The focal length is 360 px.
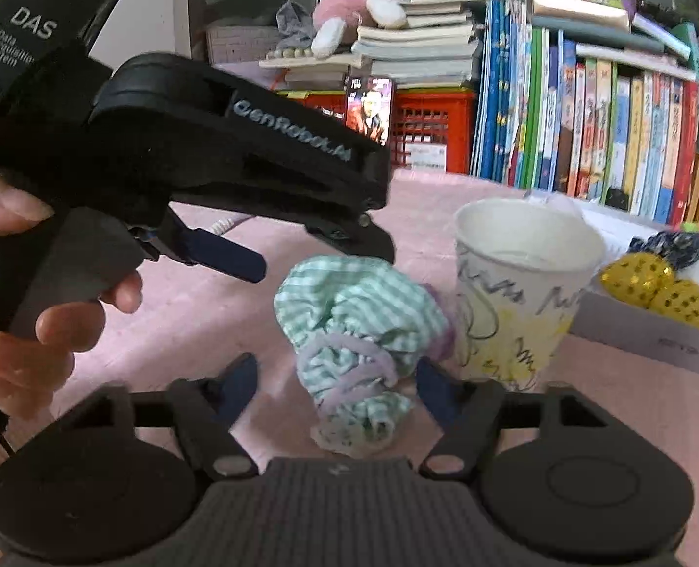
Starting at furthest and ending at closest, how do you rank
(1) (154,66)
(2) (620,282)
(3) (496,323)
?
1. (2) (620,282)
2. (3) (496,323)
3. (1) (154,66)

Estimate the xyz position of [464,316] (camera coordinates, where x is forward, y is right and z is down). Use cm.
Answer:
(16.1, 5.2, 1.5)

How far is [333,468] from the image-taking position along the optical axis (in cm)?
5.6

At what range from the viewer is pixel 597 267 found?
0.128 meters

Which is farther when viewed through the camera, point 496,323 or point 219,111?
point 496,323

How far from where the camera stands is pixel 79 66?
6.6cm

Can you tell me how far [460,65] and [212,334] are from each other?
0.467 metres

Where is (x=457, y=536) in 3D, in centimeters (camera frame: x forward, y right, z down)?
(4.0, 1.5, 3.5)

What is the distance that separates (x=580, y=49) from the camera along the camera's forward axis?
0.360 m

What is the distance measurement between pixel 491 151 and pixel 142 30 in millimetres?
557

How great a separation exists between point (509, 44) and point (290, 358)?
0.497 metres

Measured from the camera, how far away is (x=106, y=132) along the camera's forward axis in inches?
2.84

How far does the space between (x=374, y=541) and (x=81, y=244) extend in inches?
4.19

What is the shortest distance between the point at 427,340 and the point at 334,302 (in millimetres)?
41

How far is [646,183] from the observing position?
0.403 meters

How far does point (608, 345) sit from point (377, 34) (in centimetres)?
51.8

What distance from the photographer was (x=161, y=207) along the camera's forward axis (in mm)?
105

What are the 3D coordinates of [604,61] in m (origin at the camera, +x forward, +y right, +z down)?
(0.354, 0.370, -0.312)

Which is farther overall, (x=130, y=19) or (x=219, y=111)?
(x=130, y=19)

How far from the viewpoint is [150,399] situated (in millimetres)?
76

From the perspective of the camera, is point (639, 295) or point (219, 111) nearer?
point (219, 111)

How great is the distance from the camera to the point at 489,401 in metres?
0.080

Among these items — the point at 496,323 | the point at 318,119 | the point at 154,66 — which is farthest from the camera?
the point at 496,323
